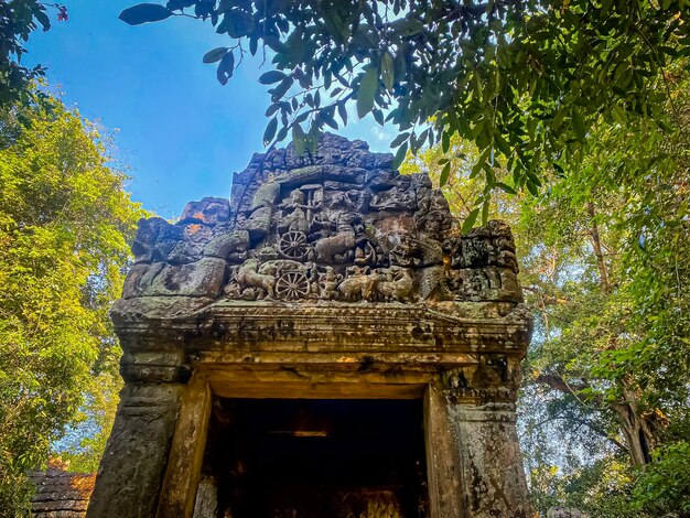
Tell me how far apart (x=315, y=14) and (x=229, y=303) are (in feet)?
6.35

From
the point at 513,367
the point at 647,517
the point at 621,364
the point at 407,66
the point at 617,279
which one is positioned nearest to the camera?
the point at 407,66

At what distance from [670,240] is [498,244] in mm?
2507

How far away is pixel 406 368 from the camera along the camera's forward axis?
2984 mm

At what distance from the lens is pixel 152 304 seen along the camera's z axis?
307 centimetres

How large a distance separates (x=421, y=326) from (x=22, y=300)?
10464 mm

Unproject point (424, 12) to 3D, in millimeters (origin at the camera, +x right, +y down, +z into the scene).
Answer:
(432, -1332, 2301)

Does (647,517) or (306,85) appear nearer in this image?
(306,85)

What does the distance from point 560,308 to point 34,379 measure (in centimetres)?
1300

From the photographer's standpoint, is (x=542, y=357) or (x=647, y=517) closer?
(x=647, y=517)

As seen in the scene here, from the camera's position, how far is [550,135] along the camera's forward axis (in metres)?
2.46

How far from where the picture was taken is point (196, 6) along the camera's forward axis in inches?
79.4

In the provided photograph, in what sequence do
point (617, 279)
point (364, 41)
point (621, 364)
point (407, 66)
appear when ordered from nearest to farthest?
point (364, 41), point (407, 66), point (621, 364), point (617, 279)

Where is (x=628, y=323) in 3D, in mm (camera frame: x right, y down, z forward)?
(4133, 939, 6195)

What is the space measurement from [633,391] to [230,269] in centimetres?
898

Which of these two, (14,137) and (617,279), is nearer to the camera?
(617,279)

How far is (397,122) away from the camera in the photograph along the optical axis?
258 centimetres

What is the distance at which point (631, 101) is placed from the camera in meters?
2.66

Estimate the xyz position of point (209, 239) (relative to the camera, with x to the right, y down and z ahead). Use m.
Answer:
(-1.12, -0.16, 3.52)

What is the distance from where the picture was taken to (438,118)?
2730 millimetres

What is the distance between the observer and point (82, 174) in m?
12.6

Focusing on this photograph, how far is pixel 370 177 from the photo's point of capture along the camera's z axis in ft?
12.8

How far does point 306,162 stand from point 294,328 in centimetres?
175
